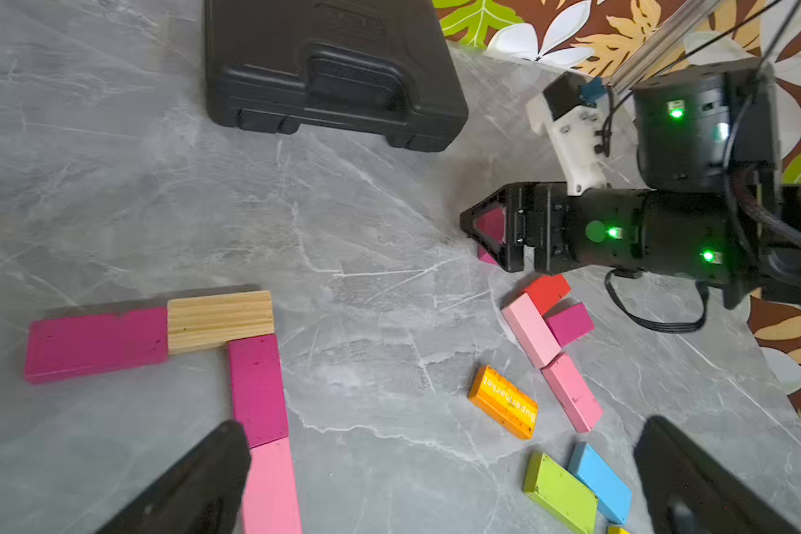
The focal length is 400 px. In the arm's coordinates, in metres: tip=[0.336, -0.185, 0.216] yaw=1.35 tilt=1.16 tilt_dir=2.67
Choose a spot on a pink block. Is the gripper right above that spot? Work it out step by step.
Pink block: pixel (270, 508)
Going straight down, the gripper lands at: (279, 491)
Offset right in the picture ~ -0.002 m
Offset up in the picture ~ -0.008 m
Picture right, in the arm's axes = (cos(yaw), sin(yaw)) = (cos(1.35), sin(1.35)) = (0.219, 0.976)
Picture up, in the arm's axes = (-sin(yaw), cos(yaw)) = (-0.976, 0.219)
Move = offset right * picture right + offset up * picture up = -0.002 * (0.219, 0.976) + (-0.008) * (-0.976, 0.219) = (0.007, -0.004) m
Target = tip + move = (0.336, -0.185) + (0.007, -0.004) = (0.343, -0.189) m
Distance to move = sqrt(0.007**2 + (-0.004)**2) = 0.008 m
Lined up (within 0.02 m)? 0.008 < 0.02, so yes
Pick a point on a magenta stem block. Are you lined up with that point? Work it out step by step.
Magenta stem block: pixel (256, 390)
Going straight down, the gripper lands at: (279, 491)
Offset right in the picture ~ -0.025 m
Offset up in the picture ~ 0.048 m
Picture right, in the arm's axes = (cos(yaw), sin(yaw)) = (cos(1.35), sin(1.35)) = (0.219, 0.976)
Picture up, in the arm's axes = (-sin(yaw), cos(yaw)) = (-0.976, 0.219)
Move = offset right * picture right + offset up * picture up = -0.025 * (0.219, 0.976) + 0.048 * (-0.976, 0.219) = (-0.052, -0.014) m
Target = tip + move = (0.336, -0.185) + (-0.052, -0.014) = (0.284, -0.199) m
Distance to move = sqrt((-0.052)**2 + (-0.014)**2) = 0.054 m
Lined up (within 0.02 m)? 0.054 >= 0.02, so no
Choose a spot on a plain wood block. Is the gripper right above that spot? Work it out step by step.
Plain wood block: pixel (219, 322)
Going straight down, the gripper lands at: (279, 491)
Offset right in the picture ~ -0.055 m
Offset up in the picture ~ 0.083 m
Picture right, in the arm's axes = (cos(yaw), sin(yaw)) = (cos(1.35), sin(1.35)) = (0.219, 0.976)
Picture up, in the arm's axes = (-sin(yaw), cos(yaw)) = (-0.976, 0.219)
Move = offset right * picture right + offset up * picture up = -0.055 * (0.219, 0.976) + 0.083 * (-0.976, 0.219) = (-0.093, -0.036) m
Target = tip + move = (0.336, -0.185) + (-0.093, -0.036) = (0.243, -0.221) m
Distance to move = sqrt((-0.093)**2 + (-0.036)**2) = 0.100 m
Lined up (within 0.02 m)? 0.100 >= 0.02, so no
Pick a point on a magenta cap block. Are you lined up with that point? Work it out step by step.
Magenta cap block: pixel (94, 344)
Going straight down, the gripper lands at: (279, 491)
Offset right in the picture ~ -0.112 m
Offset up in the picture ~ 0.061 m
Picture right, in the arm's axes = (cos(yaw), sin(yaw)) = (cos(1.35), sin(1.35)) = (0.219, 0.976)
Picture up, in the arm's axes = (-sin(yaw), cos(yaw)) = (-0.976, 0.219)
Move = offset right * picture right + offset up * picture up = -0.112 * (0.219, 0.976) + 0.061 * (-0.976, 0.219) = (-0.084, -0.096) m
Target = tip + move = (0.336, -0.185) + (-0.084, -0.096) = (0.252, -0.281) m
Distance to move = sqrt((-0.084)**2 + (-0.096)**2) = 0.128 m
Lined up (within 0.02 m)? 0.128 >= 0.02, so no
